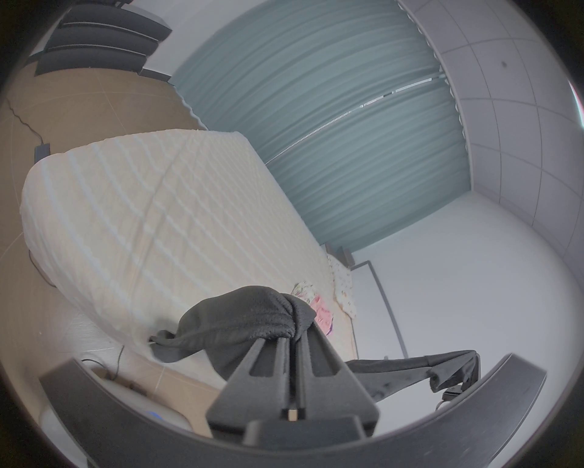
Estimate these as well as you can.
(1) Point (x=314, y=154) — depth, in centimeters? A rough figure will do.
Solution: 161 cm
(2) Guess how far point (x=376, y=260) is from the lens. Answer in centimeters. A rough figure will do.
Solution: 190 cm
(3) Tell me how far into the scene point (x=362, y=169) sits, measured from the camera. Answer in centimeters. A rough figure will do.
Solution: 165 cm
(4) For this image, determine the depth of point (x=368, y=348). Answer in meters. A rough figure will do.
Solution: 1.16 m
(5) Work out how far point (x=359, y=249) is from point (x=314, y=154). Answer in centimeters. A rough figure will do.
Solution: 147 cm
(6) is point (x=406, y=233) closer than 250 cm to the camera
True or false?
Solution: true
